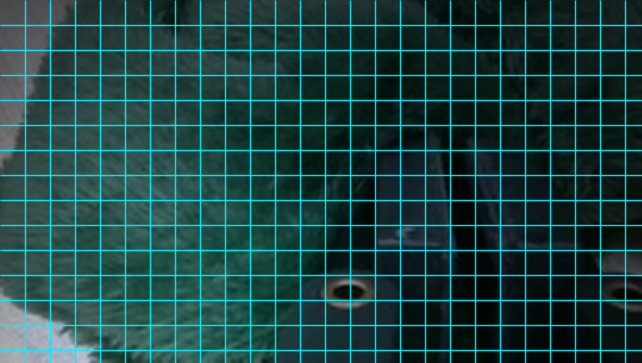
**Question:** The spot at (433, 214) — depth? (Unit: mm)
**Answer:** ~76 millimeters

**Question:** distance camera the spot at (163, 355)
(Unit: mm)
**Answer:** ~85 millimeters

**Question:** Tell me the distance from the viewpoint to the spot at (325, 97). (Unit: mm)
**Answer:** ~84 millimeters

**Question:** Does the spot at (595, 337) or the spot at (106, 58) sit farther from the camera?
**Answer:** the spot at (106, 58)

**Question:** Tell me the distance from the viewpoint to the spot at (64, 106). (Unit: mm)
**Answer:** ~84 millimeters

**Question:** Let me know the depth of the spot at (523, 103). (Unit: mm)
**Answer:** ~93 millimeters

